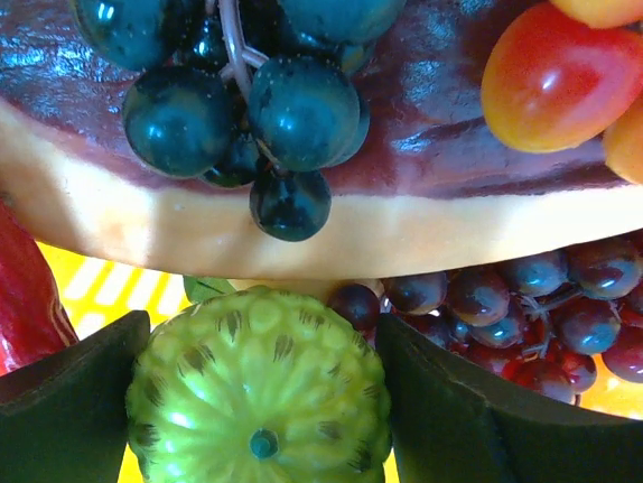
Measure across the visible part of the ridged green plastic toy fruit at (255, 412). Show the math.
Actual span: about 6.4 cm
Opposite edges: (128, 412), (388, 412)
Apparent span = 388 - 128 = 260 px
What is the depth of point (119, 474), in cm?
11.2
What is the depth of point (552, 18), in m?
0.071
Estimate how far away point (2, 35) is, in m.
0.091
